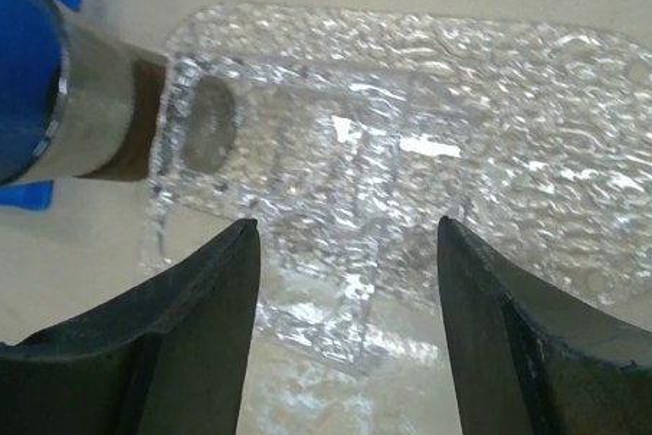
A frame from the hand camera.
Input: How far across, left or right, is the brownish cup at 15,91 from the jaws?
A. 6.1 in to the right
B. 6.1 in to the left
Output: B
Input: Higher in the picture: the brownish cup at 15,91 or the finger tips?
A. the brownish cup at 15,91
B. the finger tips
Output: A
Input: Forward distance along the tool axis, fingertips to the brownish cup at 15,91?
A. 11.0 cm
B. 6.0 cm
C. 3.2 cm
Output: A
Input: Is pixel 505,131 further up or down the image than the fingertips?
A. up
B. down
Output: A
